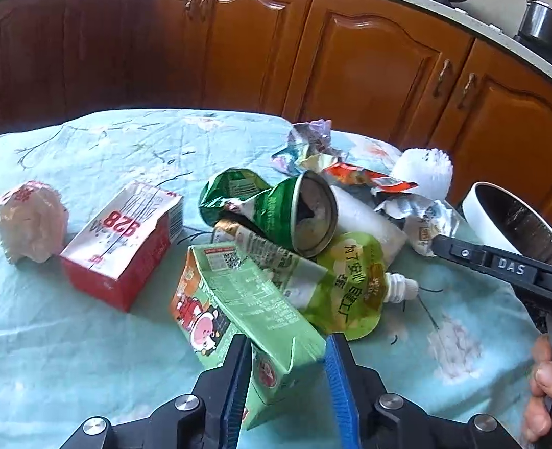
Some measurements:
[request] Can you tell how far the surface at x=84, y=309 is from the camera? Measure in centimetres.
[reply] About 16.8 cm
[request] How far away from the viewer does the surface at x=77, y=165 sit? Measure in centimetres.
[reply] About 27.7 cm
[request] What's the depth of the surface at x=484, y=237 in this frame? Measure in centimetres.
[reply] About 31.0 cm
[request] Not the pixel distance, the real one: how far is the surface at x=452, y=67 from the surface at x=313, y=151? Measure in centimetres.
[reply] About 61.6 cm
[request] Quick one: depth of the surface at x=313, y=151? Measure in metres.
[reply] About 0.307 m
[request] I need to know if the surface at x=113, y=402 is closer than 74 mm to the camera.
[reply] No
